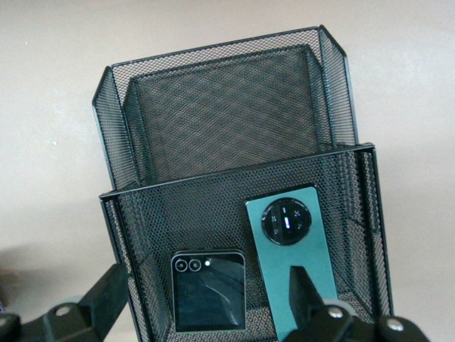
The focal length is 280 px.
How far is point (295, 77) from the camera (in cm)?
37.7
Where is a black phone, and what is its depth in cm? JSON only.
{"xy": [209, 290], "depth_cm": 27.6}
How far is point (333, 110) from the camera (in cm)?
31.2
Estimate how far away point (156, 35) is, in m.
0.372
